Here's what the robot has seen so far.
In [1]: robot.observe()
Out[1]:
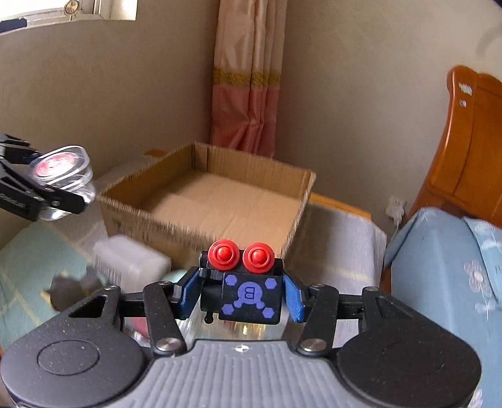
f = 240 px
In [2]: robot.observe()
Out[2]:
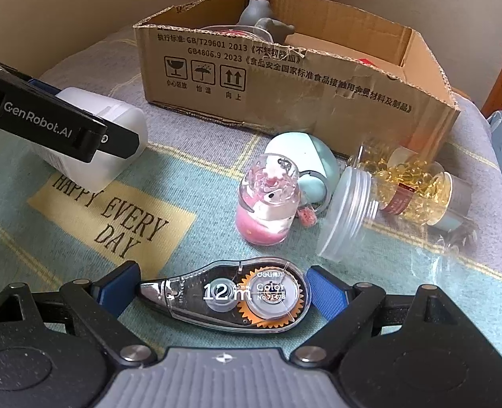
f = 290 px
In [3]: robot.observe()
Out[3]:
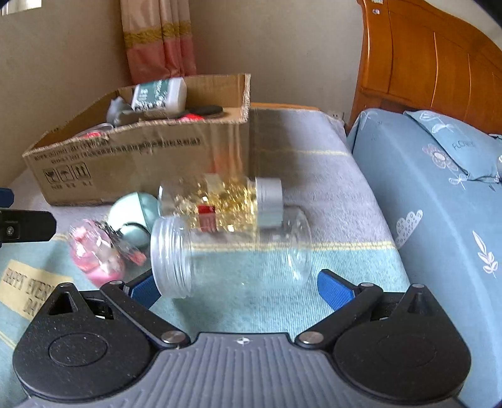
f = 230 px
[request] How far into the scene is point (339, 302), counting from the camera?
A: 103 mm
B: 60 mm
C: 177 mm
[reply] A
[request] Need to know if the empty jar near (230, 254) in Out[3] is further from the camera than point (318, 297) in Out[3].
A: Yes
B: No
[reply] A
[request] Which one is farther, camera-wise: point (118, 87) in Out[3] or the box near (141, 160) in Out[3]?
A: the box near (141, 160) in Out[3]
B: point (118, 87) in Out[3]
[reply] B
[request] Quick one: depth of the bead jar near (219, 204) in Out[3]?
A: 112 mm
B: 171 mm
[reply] B
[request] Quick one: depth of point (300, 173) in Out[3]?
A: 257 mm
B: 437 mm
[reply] A
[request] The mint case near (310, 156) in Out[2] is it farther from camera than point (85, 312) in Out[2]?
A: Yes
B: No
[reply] A
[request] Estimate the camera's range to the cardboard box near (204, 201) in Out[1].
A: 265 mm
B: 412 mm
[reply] B
